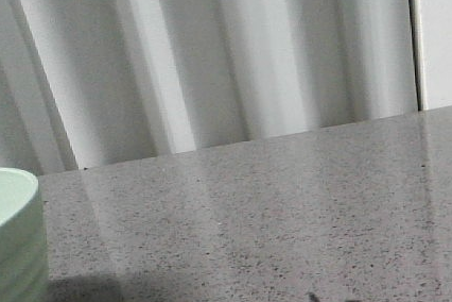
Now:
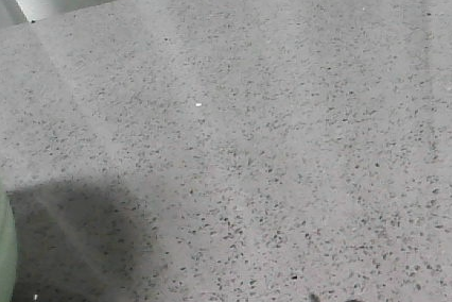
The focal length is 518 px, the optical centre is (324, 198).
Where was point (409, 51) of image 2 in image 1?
[405, 189]
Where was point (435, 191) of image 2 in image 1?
[422, 285]
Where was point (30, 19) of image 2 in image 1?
[82, 167]
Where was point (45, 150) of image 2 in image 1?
[77, 255]
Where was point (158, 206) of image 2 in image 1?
[171, 295]
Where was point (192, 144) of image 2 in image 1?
[209, 250]
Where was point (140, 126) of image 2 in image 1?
[165, 238]
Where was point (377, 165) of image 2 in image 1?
[371, 265]
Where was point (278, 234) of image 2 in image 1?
out of view
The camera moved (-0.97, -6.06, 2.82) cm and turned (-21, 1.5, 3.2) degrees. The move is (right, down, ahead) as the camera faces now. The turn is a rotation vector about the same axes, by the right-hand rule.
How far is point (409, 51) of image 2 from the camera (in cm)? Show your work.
In image 1: (405, 189)
Lens distortion: small
Corrected for the turn = (405, 189) rotated by (21, -1.5, -3.2) degrees = (391, -15)
Parallax in y = -15 − 51 = -66 px
Pixels from centre = -15 − 198 = -213 px
Depth = (focal length × move down − pixels from centre × move ahead) / parallax = (518 × (-6.06) − (-213) × 2.82) / (-66) = (-3139.08 − (-600.66)) / (-66) = -2538.42 / (-66) = 38.5 cm
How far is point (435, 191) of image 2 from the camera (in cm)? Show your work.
In image 1: (422, 285)
Lens distortion: small
Corrected for the turn = (422, 285) rotated by (21, -1.5, -3.2) degrees = (408, 88)
Parallax in y = 88 − 191 = -103 px
Pixels from centre = 88 − 198 = -110 px
Depth = (focal length × move down − pixels from centre × move ahead) / parallax = (518 × (-6.06) − (-110) × 2.82) / (-103) = (-3139.08 − (-310.2)) / (-103) = -2828.88 / (-103) = 27.5 cm
